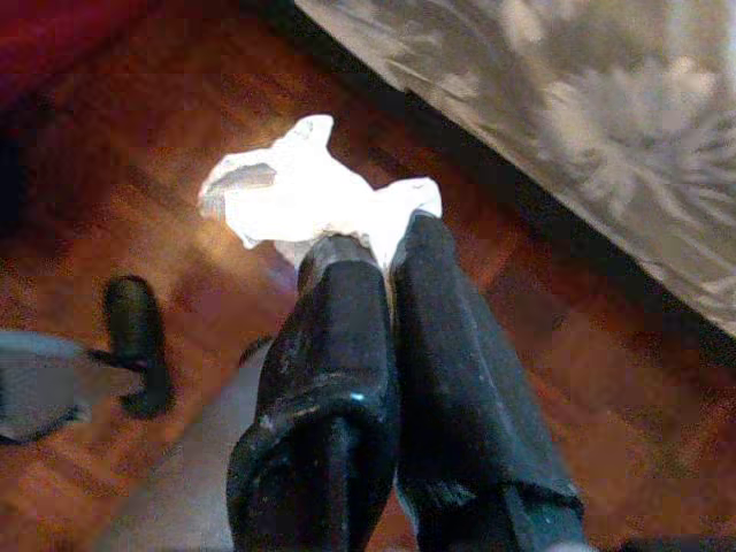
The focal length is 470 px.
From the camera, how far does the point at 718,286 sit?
16.85 inches

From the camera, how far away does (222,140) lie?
2.089 feet

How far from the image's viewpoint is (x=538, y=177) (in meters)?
0.42

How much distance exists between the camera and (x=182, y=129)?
0.63m

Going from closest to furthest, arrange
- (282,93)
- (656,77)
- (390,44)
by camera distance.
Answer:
(656,77), (390,44), (282,93)

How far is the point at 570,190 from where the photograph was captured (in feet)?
1.34

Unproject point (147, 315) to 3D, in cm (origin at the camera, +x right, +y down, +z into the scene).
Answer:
(-30.4, 5.8, 64.3)

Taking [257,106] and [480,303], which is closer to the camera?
[480,303]

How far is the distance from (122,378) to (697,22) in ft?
1.90

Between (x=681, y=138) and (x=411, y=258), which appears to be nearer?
(x=411, y=258)

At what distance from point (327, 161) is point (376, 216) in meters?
0.02

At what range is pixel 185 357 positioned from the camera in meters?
0.66

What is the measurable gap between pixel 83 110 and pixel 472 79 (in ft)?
1.79

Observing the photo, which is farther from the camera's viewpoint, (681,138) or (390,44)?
(390,44)

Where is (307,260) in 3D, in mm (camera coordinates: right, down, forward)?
(-11, -3, 87)

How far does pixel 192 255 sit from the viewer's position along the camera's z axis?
0.65 m

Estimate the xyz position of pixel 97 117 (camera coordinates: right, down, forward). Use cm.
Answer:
(-36.7, -21.4, 62.8)

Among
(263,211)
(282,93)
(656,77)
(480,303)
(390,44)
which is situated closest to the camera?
(480,303)

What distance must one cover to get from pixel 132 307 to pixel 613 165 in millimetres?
598

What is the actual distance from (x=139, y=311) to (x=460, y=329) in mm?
662

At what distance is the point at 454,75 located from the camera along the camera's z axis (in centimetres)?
35.6

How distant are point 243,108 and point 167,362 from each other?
37.4 cm

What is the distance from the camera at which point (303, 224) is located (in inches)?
3.66
